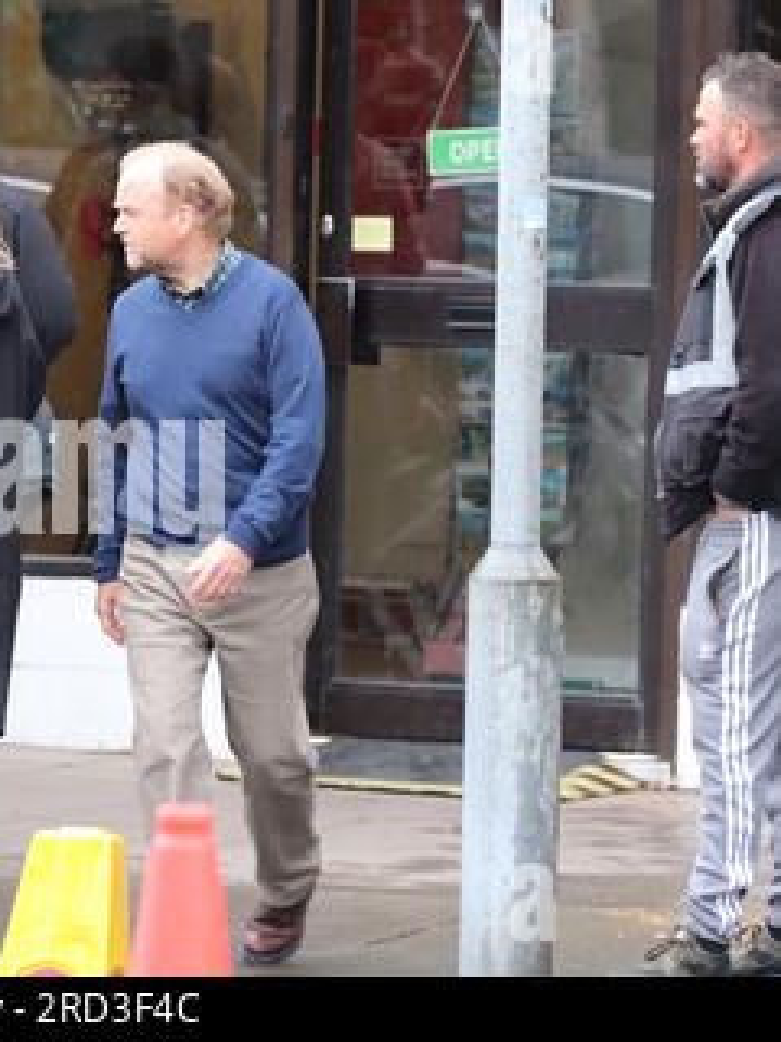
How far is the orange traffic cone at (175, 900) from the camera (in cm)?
1081.6
